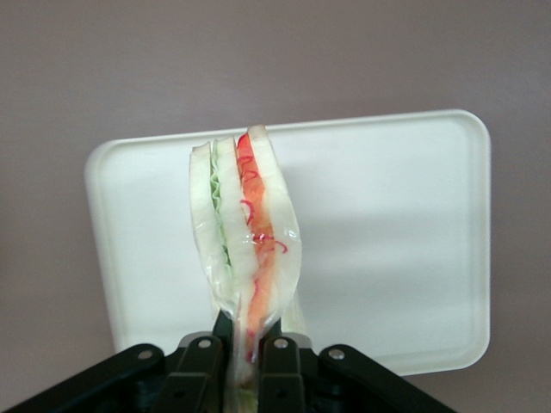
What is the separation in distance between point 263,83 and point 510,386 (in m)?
0.410

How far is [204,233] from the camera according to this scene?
0.146 m

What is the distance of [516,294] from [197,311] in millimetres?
331

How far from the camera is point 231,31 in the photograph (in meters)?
0.303

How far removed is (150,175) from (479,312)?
36.1cm

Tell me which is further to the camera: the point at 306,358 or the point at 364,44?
the point at 364,44

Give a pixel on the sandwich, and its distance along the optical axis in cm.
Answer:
(245, 237), 14.0 cm

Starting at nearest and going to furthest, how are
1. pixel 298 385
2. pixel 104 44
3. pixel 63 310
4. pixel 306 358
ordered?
pixel 298 385
pixel 306 358
pixel 104 44
pixel 63 310

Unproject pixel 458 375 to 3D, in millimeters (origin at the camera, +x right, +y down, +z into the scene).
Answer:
(194, 177, 356)

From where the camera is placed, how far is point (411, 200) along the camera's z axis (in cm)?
32.8

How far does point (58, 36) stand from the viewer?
0.977ft

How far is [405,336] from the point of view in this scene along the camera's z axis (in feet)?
1.137

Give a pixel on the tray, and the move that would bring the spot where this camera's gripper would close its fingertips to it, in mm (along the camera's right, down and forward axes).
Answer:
(396, 232), offset (130, -31, 168)

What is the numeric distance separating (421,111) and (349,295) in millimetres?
193

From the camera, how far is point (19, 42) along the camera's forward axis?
29.7 centimetres

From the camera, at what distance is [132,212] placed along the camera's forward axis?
318 mm

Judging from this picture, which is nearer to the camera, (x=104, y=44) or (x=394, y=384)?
(x=394, y=384)

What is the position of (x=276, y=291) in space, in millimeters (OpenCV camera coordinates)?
(0, 31, 131)

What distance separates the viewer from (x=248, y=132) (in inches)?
7.06
